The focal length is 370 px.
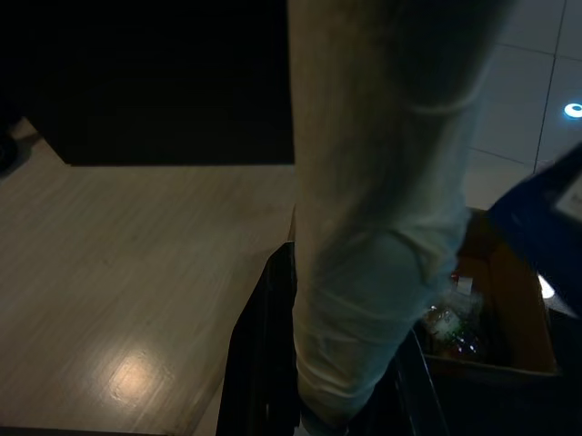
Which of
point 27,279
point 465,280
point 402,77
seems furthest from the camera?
point 27,279

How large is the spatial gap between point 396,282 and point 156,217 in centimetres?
91.7

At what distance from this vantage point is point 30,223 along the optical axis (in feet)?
3.065

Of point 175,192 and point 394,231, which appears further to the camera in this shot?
point 175,192

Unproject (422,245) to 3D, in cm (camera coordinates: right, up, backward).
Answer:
(3.3, -0.7, -9.5)

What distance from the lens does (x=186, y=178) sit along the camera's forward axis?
100.0 cm

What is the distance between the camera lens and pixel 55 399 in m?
0.715

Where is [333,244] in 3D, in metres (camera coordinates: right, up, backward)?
(0.010, -0.007, -0.097)

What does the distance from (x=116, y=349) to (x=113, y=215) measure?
0.345 meters

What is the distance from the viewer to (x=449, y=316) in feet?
2.113

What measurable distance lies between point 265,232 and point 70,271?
1.524 ft

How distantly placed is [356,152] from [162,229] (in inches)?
35.60

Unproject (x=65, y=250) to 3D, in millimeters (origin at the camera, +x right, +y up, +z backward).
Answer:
(-555, -79, -892)

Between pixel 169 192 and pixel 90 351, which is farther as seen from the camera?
pixel 169 192

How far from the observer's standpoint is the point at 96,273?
858 millimetres

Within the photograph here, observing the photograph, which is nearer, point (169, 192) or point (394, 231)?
point (394, 231)

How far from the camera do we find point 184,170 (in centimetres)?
101.3

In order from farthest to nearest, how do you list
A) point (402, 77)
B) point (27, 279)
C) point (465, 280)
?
point (27, 279) → point (465, 280) → point (402, 77)

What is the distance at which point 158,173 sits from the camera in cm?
101.0

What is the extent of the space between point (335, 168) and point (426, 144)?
0.82 inches

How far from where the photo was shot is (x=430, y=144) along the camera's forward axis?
0.262ft

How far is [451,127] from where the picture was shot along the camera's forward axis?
0.258 ft

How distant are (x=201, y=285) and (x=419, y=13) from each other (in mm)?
829
